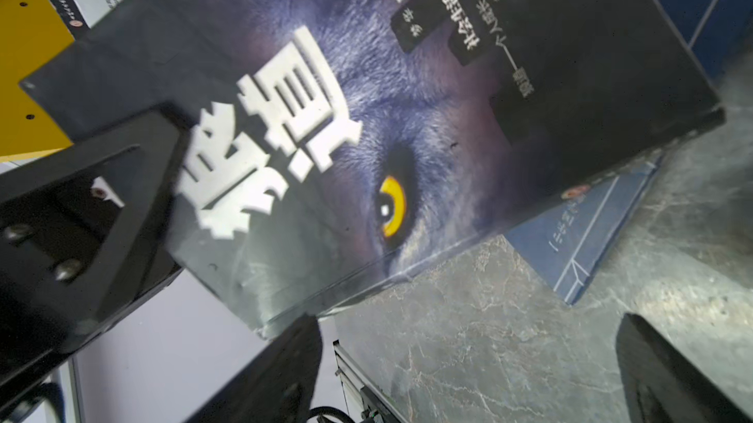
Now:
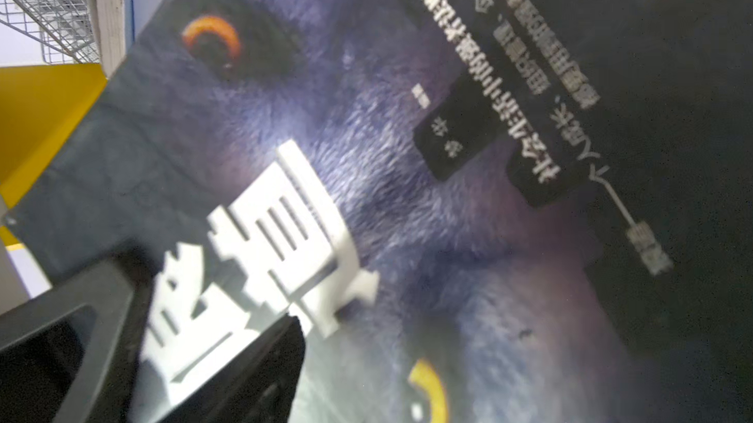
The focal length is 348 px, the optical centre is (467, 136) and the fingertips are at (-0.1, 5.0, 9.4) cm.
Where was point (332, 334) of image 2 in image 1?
[327, 169]
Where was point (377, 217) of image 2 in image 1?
[363, 81]
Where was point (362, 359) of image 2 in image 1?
[348, 183]
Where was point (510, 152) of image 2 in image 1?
[451, 31]
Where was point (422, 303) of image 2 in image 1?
[391, 138]
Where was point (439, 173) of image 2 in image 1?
[406, 48]
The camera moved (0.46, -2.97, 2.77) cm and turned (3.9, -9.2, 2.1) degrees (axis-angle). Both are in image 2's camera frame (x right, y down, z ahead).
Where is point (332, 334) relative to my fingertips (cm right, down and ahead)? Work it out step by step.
Same point in image 1: (327, 169)
Lens distortion: small
Corrected for the turn = (327, 169) rotated by (-3.9, 9.2, -2.1) degrees = (389, 195)
Parallax in y = 195 − 334 = -139 px
Pixels from centre = 195 − 136 = 59 px
Depth = (focal length × move down − pixels from centre × move ahead) / parallax = (348 × (-2.97) − 59 × 2.77) / (-139) = (-1033.56 − 163.43) / (-139) = -1196.99 / (-139) = 8.6 cm
Right of the camera ≈ -3.3 cm
Down from the camera ≈ 4.6 cm
Offset = (right, down, depth) − fingertips = (-3.3, 4.6, 8.6) − (-0.1, 5.0, 9.4) = (-3.2, -0.4, -0.8) cm
Is that point where the fingertips would close? maybe
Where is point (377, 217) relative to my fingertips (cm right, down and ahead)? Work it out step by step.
Same point in image 1: (363, 81)
Lens distortion: small, but non-square pixels can throw off triangulation
Depth ≈ 8.8 cm
Right of the camera = (x − centre x) × depth / focal length = (377 − 467) × 8.8 / 348 = -2.3 cm
Down from the camera = (y − centre y) × depth / focal length = (217 − 136) × 8.8 / 348 = 2.0 cm
Offset = (right, down, depth) − fingertips = (-2.3, 2.0, 8.8) − (-0.1, 5.0, 9.4) = (-2.2, -3.0, -0.6) cm
Is that point where the fingertips would close? no
